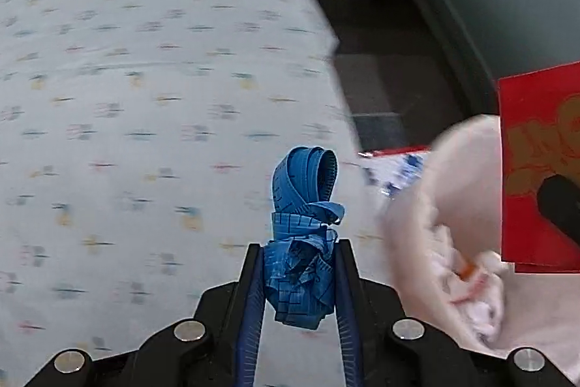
**Question:** Jaw opening for the small blue scrap at pixel (297, 257), in cm? Just the number.
**Answer:** 2

**Question:** How far does the camera sit from the red card packet, in cm? Just the number.
**Answer:** 15

**Question:** How far away does the small blue scrap at pixel (297, 257) sit from the point where this was shot, in cm? Just the number.
**Answer:** 11

**Question:** Give me a length estimate for the small blue scrap at pixel (297, 257). Measure in cm. Just the number.
**Answer:** 5

